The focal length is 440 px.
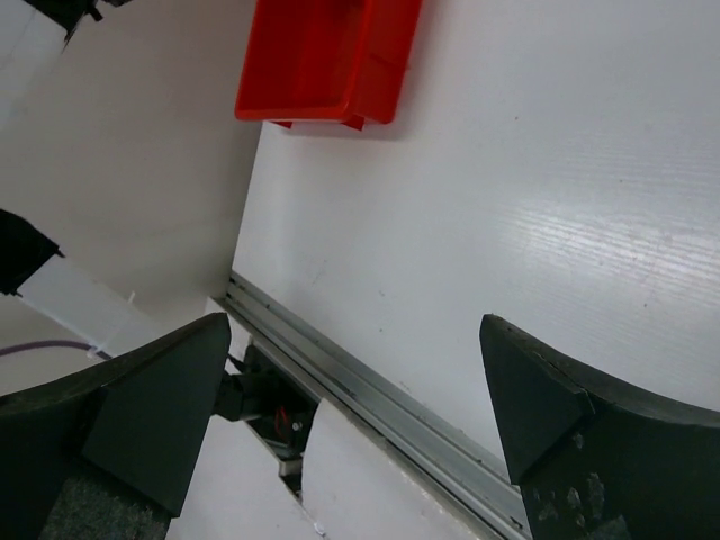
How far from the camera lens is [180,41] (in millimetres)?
696

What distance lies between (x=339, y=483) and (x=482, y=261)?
306 millimetres

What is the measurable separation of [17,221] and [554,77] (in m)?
0.49

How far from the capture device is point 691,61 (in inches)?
11.30

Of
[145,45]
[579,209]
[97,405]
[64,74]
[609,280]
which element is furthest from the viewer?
[145,45]

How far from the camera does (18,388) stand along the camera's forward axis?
0.67 meters

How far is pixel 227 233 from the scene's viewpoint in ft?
2.69

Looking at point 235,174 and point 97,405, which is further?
point 235,174

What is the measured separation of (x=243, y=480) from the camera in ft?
2.23

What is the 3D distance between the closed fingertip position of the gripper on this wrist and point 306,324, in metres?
0.46

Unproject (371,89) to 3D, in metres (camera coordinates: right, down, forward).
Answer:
(0.002, -0.187, 0.464)

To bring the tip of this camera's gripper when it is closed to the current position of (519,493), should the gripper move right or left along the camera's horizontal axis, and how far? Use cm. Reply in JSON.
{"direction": "right", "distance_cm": 4.4}

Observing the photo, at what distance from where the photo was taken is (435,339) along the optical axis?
1.396 ft

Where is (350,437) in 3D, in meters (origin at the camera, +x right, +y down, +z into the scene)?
(-0.022, 0.191, 0.494)

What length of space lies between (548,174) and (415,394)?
239 mm

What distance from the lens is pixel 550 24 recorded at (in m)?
0.37

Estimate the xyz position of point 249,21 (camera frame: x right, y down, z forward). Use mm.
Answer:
(-206, -418, 746)

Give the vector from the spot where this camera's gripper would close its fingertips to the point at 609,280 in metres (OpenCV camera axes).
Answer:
(0.176, -0.009, 0.163)

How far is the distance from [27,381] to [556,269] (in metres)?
0.77

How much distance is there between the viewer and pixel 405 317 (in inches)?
18.07

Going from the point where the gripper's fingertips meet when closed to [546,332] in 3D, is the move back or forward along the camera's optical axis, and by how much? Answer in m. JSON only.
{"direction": "forward", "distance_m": 0.195}

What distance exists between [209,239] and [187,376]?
736 mm

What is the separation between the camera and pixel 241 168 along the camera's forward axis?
2.637ft

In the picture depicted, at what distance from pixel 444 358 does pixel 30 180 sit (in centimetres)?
63.7

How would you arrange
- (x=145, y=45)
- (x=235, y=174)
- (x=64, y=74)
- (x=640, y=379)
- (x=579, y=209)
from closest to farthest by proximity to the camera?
(x=640, y=379)
(x=579, y=209)
(x=64, y=74)
(x=145, y=45)
(x=235, y=174)

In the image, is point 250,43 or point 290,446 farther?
point 250,43

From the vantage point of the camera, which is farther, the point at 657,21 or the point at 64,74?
the point at 64,74
